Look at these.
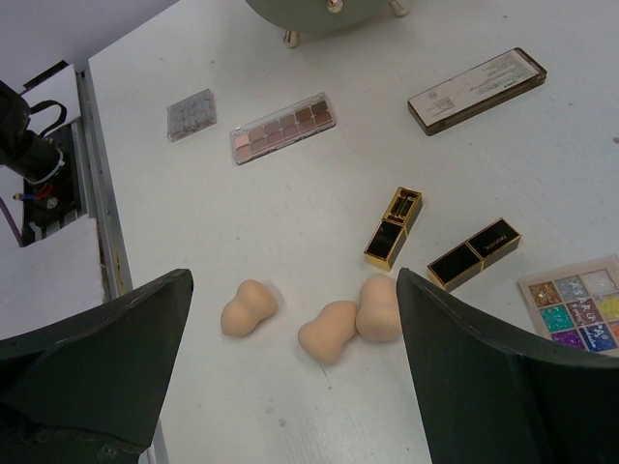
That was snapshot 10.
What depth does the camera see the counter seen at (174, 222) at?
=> Roughly 45.3cm.
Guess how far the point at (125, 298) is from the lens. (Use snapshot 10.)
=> Roughly 11.0cm.
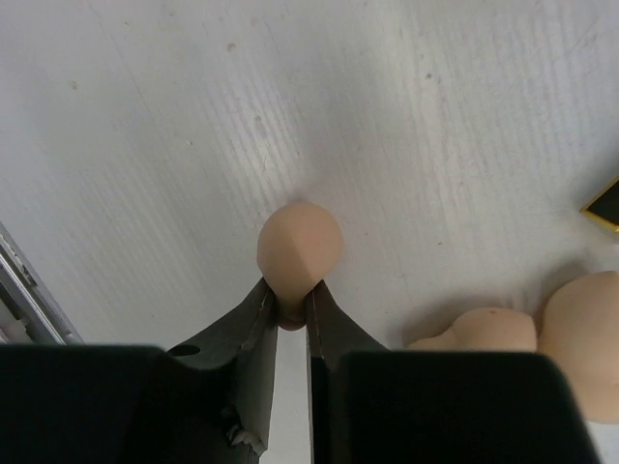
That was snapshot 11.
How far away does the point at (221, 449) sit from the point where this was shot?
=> Roughly 6.1cm.
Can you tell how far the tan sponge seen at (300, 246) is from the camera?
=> Roughly 12.8cm.
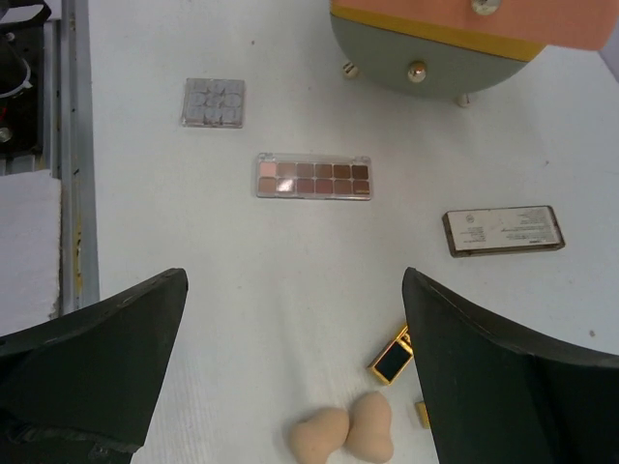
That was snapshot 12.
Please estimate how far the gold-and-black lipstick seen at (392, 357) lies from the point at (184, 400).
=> Roughly 19.1cm.
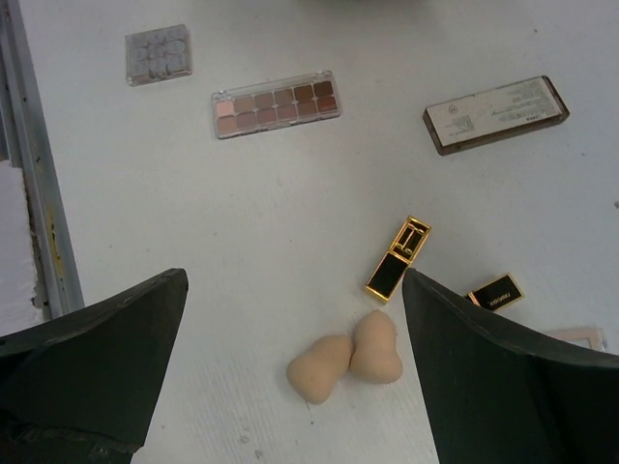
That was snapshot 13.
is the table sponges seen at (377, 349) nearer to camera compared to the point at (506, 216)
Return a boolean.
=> True
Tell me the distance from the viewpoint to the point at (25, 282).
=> Roughly 35.3cm.
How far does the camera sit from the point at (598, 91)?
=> Roughly 37.5cm.
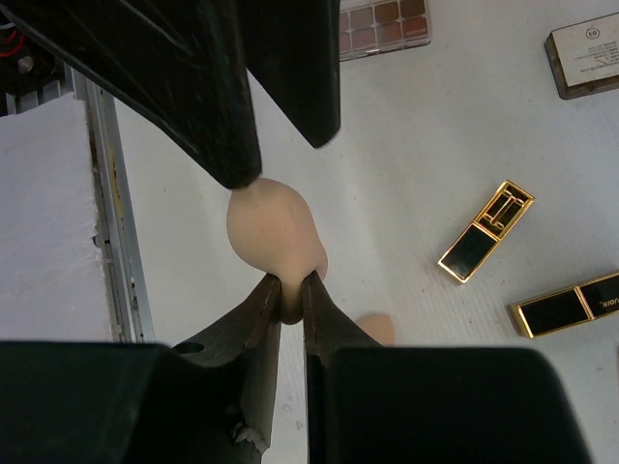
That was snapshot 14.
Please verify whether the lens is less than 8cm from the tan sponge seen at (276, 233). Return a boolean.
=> False
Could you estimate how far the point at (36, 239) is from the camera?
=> Roughly 36.8cm.
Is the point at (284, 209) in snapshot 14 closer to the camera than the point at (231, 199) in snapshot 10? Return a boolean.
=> True
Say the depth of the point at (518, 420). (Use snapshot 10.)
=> Roughly 6.6cm.
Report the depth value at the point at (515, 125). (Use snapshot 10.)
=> Roughly 36.8cm.
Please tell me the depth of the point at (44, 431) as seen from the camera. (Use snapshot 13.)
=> Roughly 7.1cm.
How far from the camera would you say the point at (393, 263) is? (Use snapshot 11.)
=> Roughly 16.4cm.
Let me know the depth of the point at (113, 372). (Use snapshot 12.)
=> Roughly 9.6cm.
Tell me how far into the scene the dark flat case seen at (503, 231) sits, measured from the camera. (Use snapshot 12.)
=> Roughly 41.4cm.
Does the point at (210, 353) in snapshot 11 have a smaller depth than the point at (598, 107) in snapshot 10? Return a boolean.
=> True
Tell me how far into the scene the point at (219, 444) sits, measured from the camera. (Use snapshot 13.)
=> Roughly 29.9cm.
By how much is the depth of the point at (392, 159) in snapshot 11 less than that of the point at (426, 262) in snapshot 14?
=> 13.0cm.
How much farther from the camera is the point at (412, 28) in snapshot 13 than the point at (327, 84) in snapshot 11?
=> 27.7cm.
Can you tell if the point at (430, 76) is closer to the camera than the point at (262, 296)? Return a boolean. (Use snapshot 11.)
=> False
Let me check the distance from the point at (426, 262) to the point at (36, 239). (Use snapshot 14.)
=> Roughly 36.6cm.
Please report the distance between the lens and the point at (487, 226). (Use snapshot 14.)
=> Roughly 25.2cm.
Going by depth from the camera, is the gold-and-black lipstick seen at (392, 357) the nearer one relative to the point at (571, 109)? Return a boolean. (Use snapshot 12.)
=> True
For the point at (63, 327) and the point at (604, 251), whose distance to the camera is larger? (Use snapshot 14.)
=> The point at (63, 327).
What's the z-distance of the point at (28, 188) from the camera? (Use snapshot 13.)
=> Roughly 39.3cm.
